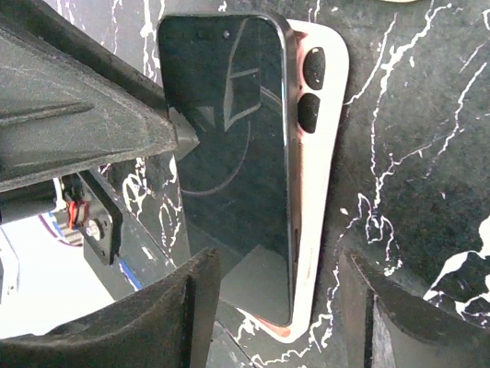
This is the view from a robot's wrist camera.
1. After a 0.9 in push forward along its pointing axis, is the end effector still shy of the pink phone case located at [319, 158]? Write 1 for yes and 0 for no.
1
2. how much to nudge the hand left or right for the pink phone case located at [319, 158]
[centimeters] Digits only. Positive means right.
1.7
